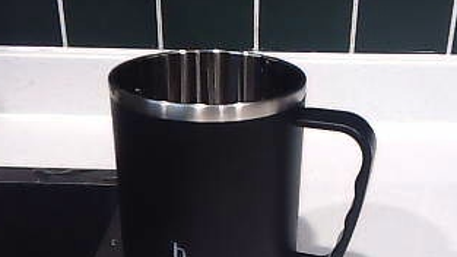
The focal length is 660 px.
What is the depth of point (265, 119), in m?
0.254
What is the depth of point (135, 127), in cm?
25.9
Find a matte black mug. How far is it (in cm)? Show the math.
Pixel: (206, 194)
Endpoints: (119, 199), (368, 178)
Size in pixels = √((368 - 119)² + (199 - 178)²) = 250 px
True size ≈ 10.6 cm
Depth = focal length · true size / size in pixels = 660 · 10.6 / 250 = 28.0 cm
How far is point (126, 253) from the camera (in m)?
0.307
